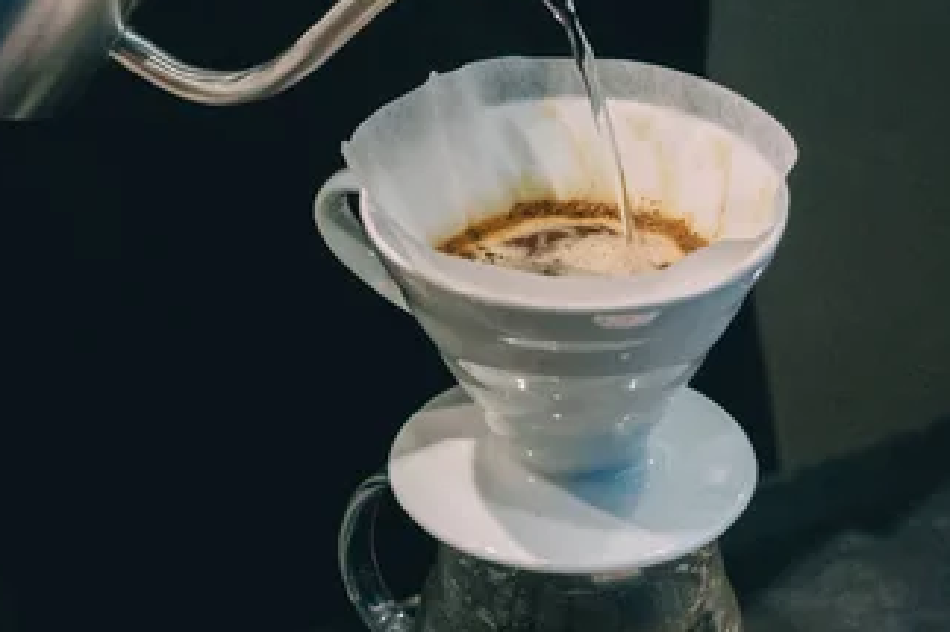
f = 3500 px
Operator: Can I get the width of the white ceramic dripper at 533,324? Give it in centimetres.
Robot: Width-wise, the white ceramic dripper at 533,324 comes in at 11.9 cm.
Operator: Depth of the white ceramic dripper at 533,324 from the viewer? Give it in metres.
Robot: In camera coordinates, the white ceramic dripper at 533,324 has a depth of 0.889 m.
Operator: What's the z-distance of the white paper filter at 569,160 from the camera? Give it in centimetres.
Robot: Looking through the camera, the white paper filter at 569,160 is about 98.1 cm away.
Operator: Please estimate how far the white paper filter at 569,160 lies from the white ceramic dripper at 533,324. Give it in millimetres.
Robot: The white paper filter at 569,160 and the white ceramic dripper at 533,324 sit about 103 mm from each other.
